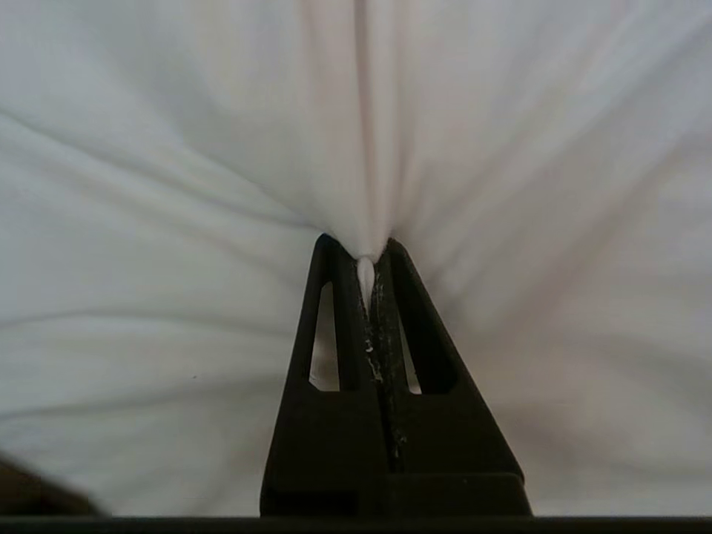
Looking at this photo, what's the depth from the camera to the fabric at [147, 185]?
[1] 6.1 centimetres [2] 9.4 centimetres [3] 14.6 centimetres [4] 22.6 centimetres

3

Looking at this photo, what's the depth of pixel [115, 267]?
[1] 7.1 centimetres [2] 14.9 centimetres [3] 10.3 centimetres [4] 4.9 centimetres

2

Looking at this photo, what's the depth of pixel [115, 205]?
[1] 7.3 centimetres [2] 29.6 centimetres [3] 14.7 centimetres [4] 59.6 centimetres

3

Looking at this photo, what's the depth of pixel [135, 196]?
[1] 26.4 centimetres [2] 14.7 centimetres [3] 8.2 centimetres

2

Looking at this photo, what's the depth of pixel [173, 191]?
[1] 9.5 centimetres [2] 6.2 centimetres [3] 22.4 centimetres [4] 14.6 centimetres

4

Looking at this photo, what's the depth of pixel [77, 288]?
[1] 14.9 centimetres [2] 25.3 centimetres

1

